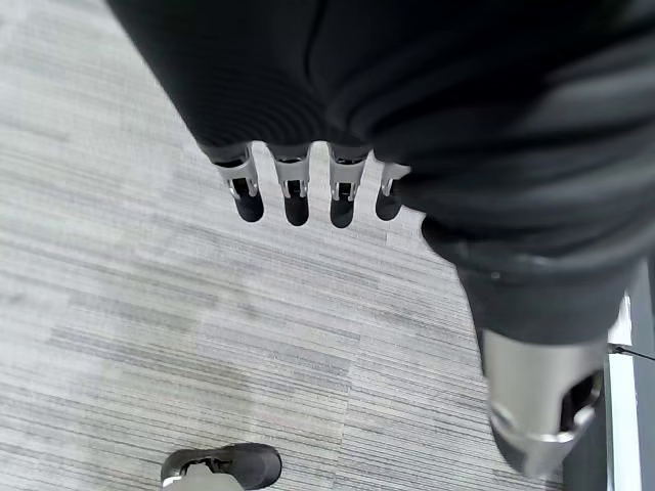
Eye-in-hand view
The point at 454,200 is 23.8 inches above the floor.
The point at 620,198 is 24.4 inches above the floor.
